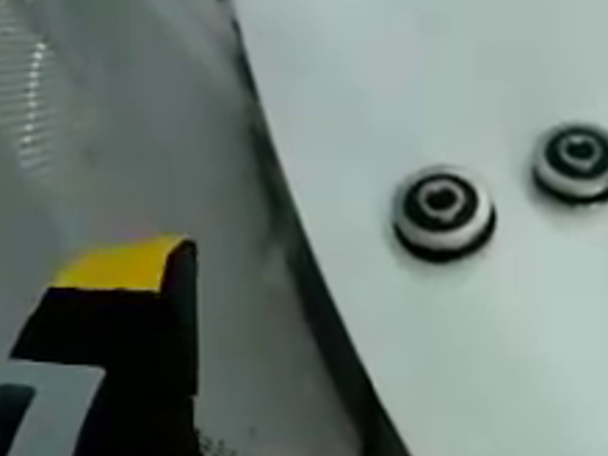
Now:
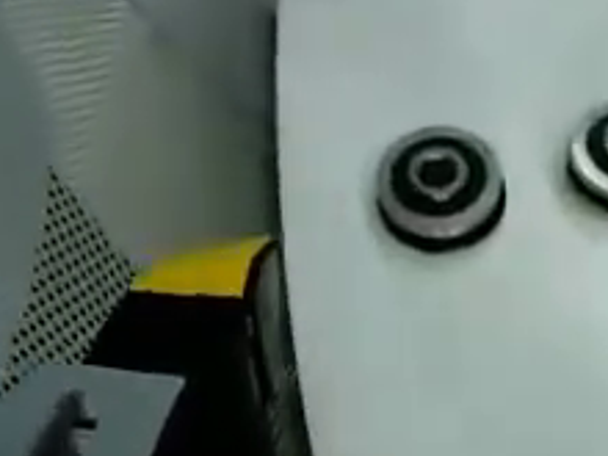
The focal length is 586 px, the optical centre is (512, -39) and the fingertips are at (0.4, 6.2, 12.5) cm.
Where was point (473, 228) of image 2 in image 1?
[476, 237]
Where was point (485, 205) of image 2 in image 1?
[481, 219]
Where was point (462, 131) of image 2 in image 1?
[452, 165]
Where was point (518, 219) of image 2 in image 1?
[506, 225]
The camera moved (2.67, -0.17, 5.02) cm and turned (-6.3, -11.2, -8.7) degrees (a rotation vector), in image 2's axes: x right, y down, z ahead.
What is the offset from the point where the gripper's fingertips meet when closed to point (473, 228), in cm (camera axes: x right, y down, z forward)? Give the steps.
Match in image 1: (476, 237)
Lens distortion: large, but it mostly cancels out here
With the camera's turn undone = (476, 237) rotated by (6.3, 11.2, 8.7) degrees = (555, 162)
Parallax in x = 555 - 473 = 82 px
Pixels from centre = 555 - 512 = 43 px
Depth = (focal length * move right - pixels from centre * move ahead) / parallax = (586 * 2.67 - 43 * 5.02) / 82 = (1564.62 - 215.86) / 82 = 1348.76 / 82 = 16.4 cm
Right of the camera ~ -1.2 cm
Down from the camera ~ 8.0 cm
From the fingertips = (right, down, depth) - fingertips = (-1.2, 8.0, 16.4) - (0.4, 6.2, 12.5) = (-1.6, 1.8, 3.9) cm
Between the fingers? no
